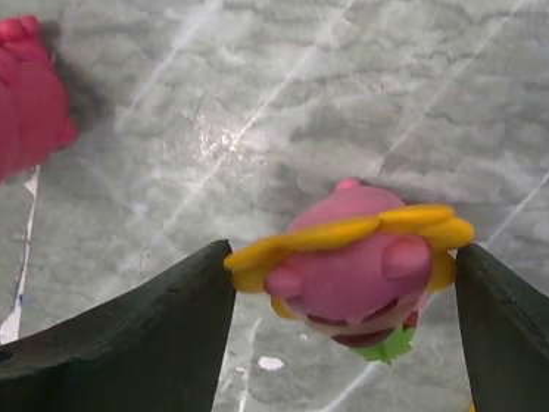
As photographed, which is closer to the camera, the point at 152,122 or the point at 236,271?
the point at 236,271

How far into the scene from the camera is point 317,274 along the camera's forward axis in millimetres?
123

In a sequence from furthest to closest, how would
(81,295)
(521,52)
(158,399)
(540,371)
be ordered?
(81,295)
(521,52)
(158,399)
(540,371)

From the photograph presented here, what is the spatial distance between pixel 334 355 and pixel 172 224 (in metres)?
0.067

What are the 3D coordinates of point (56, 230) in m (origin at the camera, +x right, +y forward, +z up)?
(-0.067, 0.193, -0.007)

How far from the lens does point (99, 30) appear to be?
0.552 feet

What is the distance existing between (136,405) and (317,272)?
0.149 ft

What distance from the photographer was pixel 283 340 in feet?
0.628

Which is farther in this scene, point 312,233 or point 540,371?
point 312,233

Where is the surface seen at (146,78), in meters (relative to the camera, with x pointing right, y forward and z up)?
(-0.036, 0.170, 0.036)

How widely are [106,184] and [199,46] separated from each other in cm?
5.2

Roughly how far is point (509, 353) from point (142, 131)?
12.4 centimetres

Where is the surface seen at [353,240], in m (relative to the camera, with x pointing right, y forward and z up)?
(0.017, 0.123, -0.007)

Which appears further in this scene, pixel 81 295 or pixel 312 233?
pixel 81 295

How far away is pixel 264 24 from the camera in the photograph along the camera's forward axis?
15.9 centimetres

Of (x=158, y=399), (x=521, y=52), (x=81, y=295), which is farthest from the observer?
(x=81, y=295)

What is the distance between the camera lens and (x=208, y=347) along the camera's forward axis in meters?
0.130

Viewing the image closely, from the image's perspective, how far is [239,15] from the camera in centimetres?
15.9

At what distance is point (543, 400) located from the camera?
0.072 m

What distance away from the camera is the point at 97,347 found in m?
0.085

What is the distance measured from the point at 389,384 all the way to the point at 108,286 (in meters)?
0.097

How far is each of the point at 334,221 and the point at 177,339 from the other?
0.039 meters

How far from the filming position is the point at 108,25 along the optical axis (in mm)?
167
